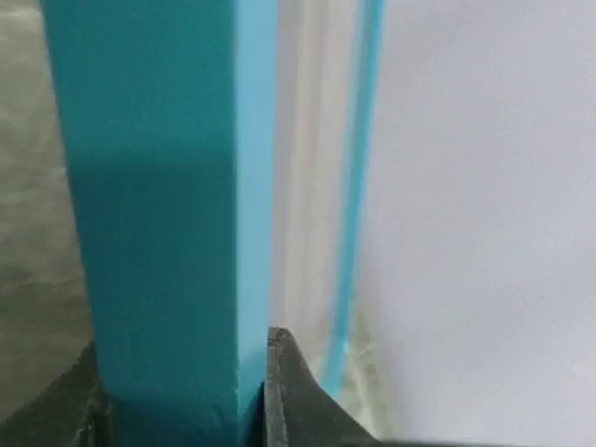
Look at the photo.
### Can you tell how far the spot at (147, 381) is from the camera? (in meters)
0.086

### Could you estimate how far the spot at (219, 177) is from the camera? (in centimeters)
6.9

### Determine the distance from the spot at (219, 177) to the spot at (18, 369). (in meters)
0.282

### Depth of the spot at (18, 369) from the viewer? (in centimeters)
31.1

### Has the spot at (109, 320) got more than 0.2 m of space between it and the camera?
no

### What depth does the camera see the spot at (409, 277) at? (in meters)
0.640

